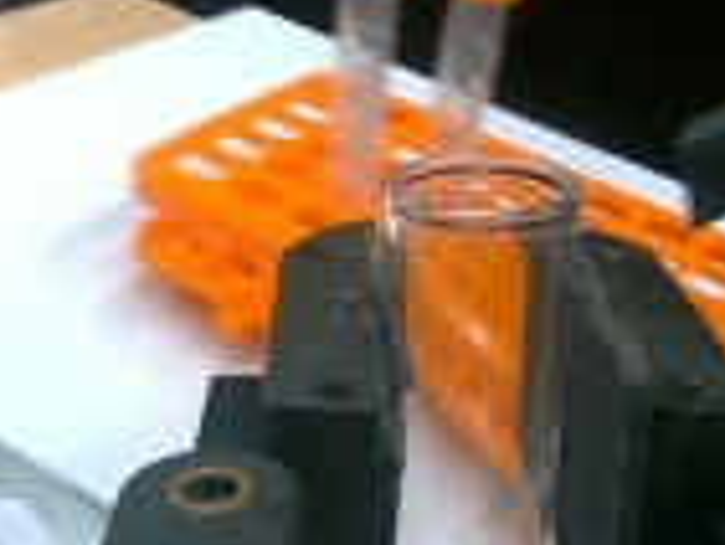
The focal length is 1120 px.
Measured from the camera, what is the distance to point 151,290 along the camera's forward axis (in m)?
0.389

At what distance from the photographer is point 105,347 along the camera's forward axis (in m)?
0.358

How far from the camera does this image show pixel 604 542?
0.086 metres

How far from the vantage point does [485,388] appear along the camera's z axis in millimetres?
90

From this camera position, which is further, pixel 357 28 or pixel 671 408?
pixel 357 28

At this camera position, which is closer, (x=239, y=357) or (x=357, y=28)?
(x=357, y=28)

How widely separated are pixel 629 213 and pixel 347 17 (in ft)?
0.416

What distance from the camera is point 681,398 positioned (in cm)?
8.1

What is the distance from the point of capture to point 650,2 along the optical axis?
113.3 centimetres

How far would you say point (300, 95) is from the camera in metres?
0.431

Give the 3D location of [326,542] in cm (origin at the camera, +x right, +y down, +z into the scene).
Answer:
(-0.3, 2.0, 8.3)

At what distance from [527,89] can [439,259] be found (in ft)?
3.906

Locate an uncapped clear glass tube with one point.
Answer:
(475, 537)

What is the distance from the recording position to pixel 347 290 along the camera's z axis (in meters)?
0.100

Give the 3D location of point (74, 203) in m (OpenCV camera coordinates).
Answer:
(-0.110, -0.026, 0.427)

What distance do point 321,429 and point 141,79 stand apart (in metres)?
0.470

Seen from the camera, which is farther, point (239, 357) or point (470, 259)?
point (239, 357)

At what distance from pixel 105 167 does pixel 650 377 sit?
395 mm
